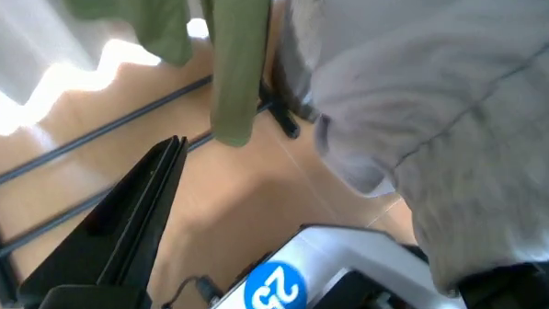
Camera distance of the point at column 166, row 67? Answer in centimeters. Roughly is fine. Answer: 86 cm
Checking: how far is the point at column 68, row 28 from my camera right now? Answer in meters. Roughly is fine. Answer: 0.70 m
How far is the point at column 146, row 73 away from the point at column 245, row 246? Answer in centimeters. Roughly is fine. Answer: 55 cm
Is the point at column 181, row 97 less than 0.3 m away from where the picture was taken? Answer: no
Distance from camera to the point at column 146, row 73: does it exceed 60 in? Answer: no
